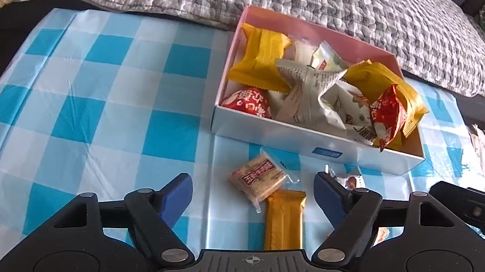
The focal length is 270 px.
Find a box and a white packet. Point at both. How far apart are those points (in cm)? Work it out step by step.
Box: at (230, 123), depth ~ 25.8 cm
White packet: at (303, 107), depth ~ 25.8 cm
Offset across the image ~ 7.3 cm
Depth offset = 25.8 - 25.8 = 0.0 cm
Distance = sqrt(offset across the image**2 + depth offset**2) = sqrt(7.3**2 + 0.0**2) = 7.3 cm
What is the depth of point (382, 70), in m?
0.303
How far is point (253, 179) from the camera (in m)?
0.239
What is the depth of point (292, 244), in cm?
21.7
